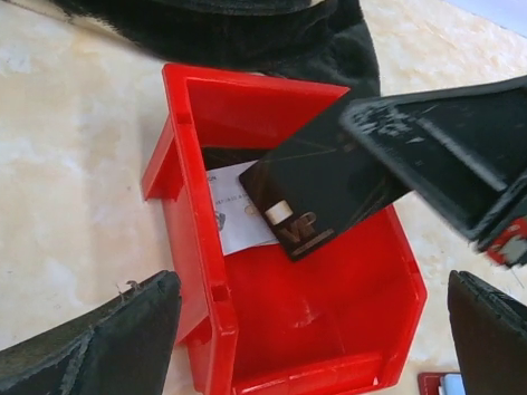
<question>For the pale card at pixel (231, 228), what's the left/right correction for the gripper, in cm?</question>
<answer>Around 4.8 centimeters left.</answer>
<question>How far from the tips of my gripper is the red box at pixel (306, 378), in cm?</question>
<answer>Roughly 11.1 centimeters.</answer>
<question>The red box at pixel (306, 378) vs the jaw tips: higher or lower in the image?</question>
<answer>The red box at pixel (306, 378) is lower in the image.</answer>
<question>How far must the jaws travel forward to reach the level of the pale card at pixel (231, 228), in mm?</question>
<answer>Roughly 99 millimeters ahead of the tips.</answer>
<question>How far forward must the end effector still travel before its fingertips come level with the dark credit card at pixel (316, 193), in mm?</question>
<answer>About 78 millimeters, forward only.</answer>
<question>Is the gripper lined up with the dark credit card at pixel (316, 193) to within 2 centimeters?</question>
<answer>no</answer>
